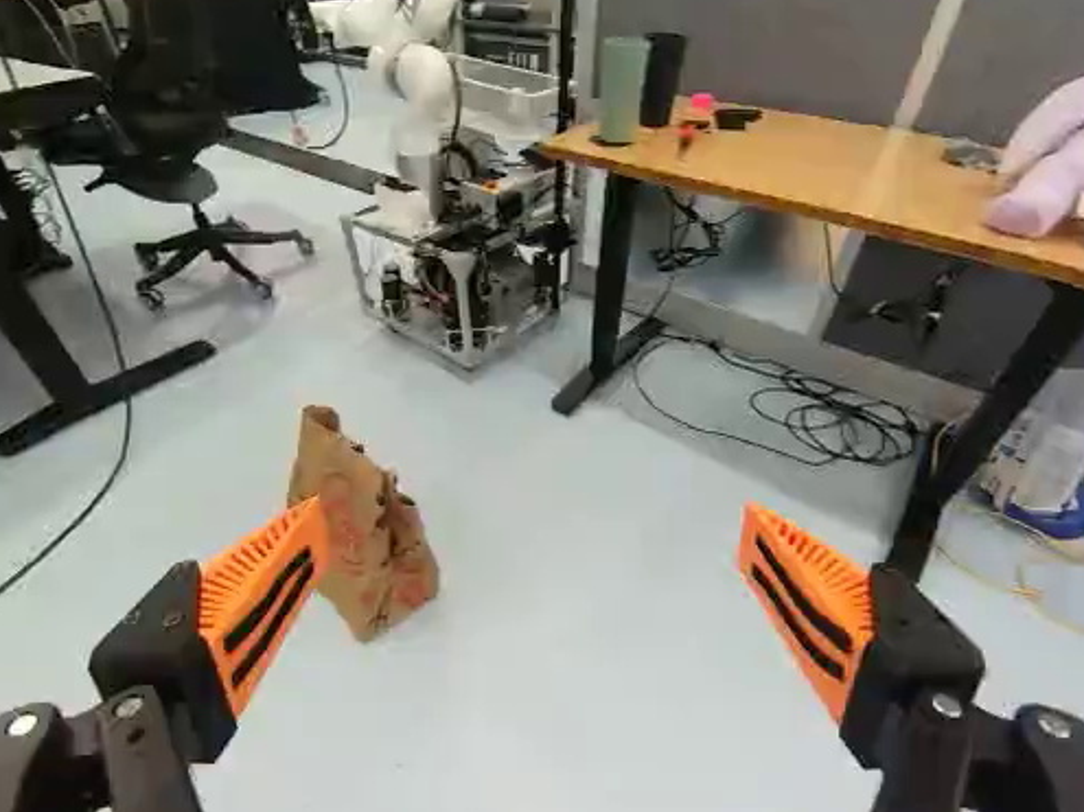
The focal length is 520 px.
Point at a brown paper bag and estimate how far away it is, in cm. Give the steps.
Position in the image: (377, 557)
Edge pixels: (315, 405), (395, 623)
Size in the image = √((395 − 315)² + (623 − 405)²) = 232 px
Physical size ≈ 44.5 cm
Depth = focal length × physical size ÷ size in the image = 520 × 44.5 ÷ 232 = 99.7 cm
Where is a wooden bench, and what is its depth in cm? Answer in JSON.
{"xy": [822, 182], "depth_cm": 89.9}
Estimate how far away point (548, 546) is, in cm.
116.5
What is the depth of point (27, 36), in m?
3.071
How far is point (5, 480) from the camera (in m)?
1.288
